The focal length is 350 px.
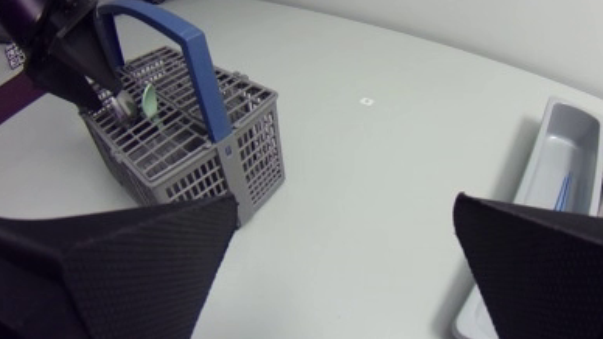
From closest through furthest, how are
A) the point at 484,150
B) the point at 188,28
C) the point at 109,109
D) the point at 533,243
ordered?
the point at 533,243
the point at 188,28
the point at 109,109
the point at 484,150

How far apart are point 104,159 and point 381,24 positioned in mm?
613

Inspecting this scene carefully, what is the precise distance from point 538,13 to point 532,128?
23.5 centimetres

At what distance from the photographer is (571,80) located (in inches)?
20.07

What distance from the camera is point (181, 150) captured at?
275 millimetres

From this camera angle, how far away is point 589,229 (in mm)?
52

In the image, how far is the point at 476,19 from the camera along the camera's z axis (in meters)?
0.568

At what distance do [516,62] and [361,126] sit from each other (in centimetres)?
37.4

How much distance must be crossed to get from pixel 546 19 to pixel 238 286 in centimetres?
63.4

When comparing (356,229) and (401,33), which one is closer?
(356,229)

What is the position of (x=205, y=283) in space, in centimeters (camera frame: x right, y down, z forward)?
(-2.7, 3.2, 9.2)

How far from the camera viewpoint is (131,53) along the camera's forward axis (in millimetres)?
710

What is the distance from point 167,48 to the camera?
0.417m

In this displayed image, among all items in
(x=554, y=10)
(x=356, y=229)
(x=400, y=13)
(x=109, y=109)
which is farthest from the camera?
(x=400, y=13)

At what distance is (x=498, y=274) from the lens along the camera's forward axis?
8.0 cm

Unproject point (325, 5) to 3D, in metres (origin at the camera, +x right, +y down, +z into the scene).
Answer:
(0.051, -0.389, 0.777)

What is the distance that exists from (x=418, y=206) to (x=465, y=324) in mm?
154

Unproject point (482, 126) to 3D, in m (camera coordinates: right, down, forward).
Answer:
(0.253, -0.055, 0.449)

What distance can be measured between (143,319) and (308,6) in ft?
2.843

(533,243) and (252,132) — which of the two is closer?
(533,243)

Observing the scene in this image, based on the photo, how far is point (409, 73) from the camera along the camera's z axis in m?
0.561

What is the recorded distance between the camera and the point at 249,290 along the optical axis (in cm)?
31.5
